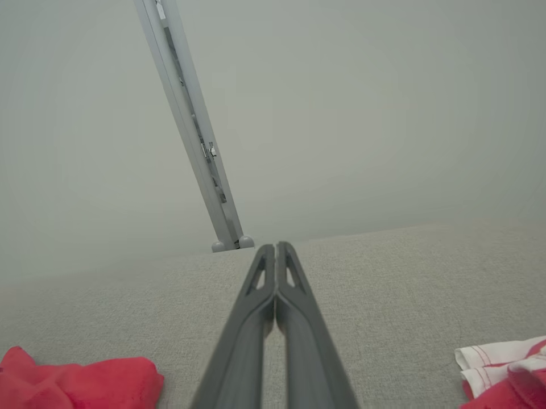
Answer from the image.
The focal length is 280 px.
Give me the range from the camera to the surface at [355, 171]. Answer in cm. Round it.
Roughly 66cm.
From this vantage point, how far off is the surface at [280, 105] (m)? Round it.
Approximately 0.63m.
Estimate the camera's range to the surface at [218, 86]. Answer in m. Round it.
That's 0.64m.
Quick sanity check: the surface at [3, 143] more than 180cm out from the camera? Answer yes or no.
No
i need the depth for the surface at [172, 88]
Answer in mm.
The surface at [172, 88] sits about 643mm away.
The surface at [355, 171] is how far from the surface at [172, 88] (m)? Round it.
0.46m or so.
